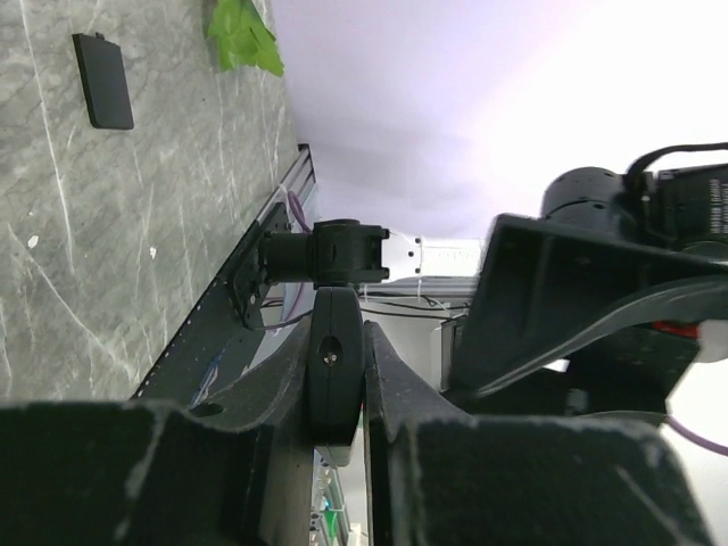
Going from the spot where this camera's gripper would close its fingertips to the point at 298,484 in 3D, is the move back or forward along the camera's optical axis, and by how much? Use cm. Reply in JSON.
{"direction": "back", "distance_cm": 6.0}

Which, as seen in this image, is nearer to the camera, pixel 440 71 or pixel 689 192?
pixel 689 192

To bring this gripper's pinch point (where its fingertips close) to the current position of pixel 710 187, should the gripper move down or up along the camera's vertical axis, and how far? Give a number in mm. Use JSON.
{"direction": "up", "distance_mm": 65}

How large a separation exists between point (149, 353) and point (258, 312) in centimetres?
19.8

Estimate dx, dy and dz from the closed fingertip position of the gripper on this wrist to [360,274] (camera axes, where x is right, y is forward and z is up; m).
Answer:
(0.003, 0.357, 0.019)

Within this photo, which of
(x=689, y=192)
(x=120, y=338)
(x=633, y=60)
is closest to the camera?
(x=689, y=192)

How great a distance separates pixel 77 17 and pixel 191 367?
0.276 m

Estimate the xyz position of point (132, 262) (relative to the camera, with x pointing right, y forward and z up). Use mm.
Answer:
(-170, 327, 10)

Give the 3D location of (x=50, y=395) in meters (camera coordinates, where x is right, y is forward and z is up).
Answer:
(-0.181, 0.255, -0.069)

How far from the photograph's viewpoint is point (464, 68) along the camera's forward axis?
0.662 m

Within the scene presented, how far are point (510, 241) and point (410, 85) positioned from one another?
56.6 cm

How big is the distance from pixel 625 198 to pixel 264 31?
40.1 cm

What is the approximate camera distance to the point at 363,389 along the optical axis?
3.96 inches

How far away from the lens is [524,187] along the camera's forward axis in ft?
2.502

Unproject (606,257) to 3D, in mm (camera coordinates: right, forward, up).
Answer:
(101, 182, 8)

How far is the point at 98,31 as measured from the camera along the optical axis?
0.295 m

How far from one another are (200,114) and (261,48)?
107mm

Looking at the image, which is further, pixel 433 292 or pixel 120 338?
pixel 433 292

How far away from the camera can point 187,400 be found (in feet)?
1.288

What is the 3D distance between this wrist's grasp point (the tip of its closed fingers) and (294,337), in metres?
0.029

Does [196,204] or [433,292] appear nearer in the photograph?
[196,204]

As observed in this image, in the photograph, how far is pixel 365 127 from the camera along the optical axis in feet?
2.400

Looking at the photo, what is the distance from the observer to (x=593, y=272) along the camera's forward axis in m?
0.185

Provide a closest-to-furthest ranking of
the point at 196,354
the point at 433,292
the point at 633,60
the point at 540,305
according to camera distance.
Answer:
1. the point at 540,305
2. the point at 196,354
3. the point at 633,60
4. the point at 433,292

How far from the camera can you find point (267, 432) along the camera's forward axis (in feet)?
0.197

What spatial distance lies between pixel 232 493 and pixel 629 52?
772mm

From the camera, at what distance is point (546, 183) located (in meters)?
0.756
